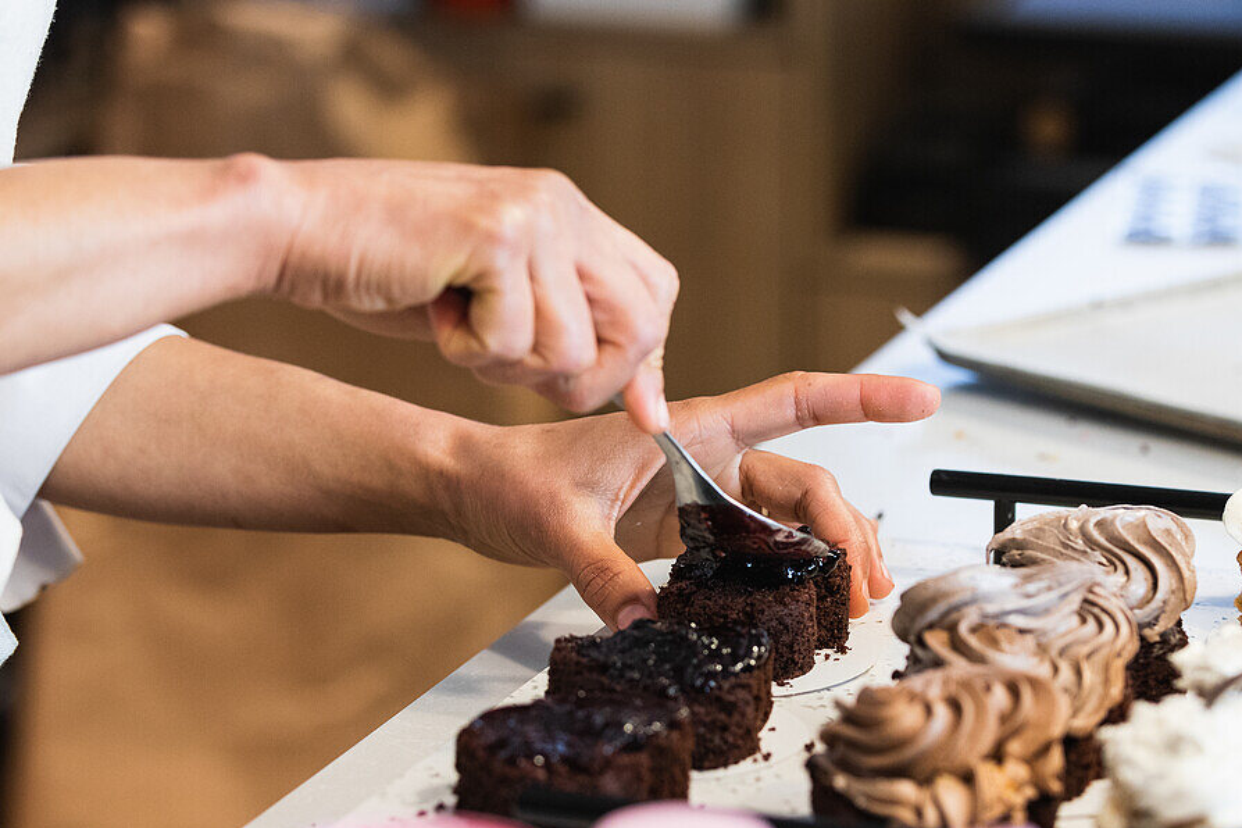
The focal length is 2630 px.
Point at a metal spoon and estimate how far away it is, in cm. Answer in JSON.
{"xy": [727, 511], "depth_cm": 89.8}
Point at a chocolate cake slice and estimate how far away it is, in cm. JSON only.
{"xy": [577, 749], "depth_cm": 73.5}
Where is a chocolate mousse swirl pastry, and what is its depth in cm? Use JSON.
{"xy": [948, 748], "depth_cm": 71.7}
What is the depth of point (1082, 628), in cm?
79.6
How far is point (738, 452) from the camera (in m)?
0.967
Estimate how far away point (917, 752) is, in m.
0.715
